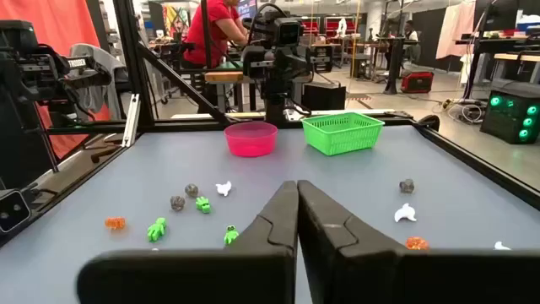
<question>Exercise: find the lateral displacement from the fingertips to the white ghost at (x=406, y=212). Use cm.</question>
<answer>17.6 cm to the right</answer>
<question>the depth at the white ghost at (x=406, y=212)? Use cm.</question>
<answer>approx. 36.6 cm</answer>
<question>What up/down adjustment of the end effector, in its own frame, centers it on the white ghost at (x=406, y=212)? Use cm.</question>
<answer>14.8 cm down</answer>
